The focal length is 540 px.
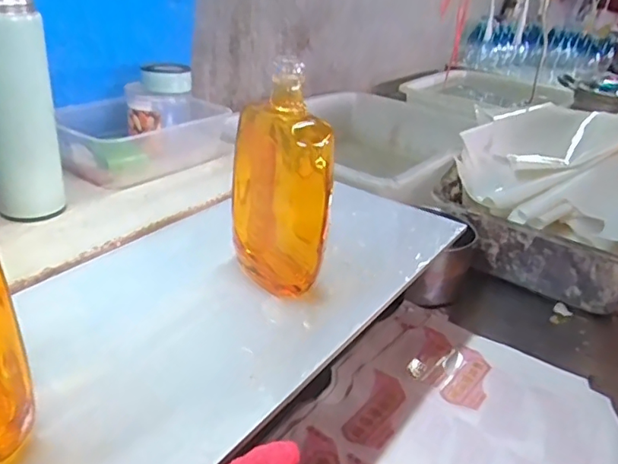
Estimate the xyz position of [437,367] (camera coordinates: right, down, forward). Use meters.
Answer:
(0.143, 0.151, 0.600)

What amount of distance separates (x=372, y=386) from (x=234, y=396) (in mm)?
223

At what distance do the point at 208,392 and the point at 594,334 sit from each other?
0.536 m

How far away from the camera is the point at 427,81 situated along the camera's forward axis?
1.628 m

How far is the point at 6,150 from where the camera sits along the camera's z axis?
0.522 meters

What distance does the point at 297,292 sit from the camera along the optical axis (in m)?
0.479

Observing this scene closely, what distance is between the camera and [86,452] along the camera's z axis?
1.100 ft

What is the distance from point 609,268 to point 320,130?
46.2 centimetres

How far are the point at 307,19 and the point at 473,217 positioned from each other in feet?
1.786

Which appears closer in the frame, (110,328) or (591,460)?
(110,328)

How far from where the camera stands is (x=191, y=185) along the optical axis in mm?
671

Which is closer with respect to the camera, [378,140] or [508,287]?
[508,287]

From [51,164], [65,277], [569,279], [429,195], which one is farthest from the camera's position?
[429,195]

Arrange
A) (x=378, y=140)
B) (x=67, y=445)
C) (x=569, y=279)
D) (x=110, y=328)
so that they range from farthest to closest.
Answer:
1. (x=378, y=140)
2. (x=569, y=279)
3. (x=110, y=328)
4. (x=67, y=445)

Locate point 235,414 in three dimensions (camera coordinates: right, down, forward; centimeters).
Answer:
(-5.0, 12.3, 36.4)

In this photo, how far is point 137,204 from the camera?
23.79 inches

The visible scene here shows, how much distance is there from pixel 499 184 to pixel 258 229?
0.597m

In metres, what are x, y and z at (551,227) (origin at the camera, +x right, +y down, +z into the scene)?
(0.370, -0.006, 0.826)

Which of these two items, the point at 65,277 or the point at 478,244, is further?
the point at 478,244

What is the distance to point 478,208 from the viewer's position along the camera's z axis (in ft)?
2.835

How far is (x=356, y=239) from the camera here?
585mm

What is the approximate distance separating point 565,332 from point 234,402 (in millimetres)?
511

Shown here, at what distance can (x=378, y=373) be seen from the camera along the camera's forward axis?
0.579m
